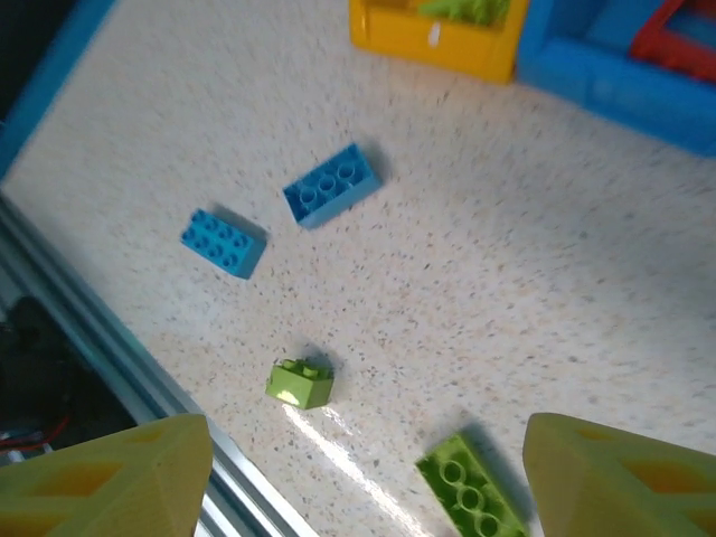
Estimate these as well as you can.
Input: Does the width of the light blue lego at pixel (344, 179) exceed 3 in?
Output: No
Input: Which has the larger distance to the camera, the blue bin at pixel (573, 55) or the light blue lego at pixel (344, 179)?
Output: light blue lego
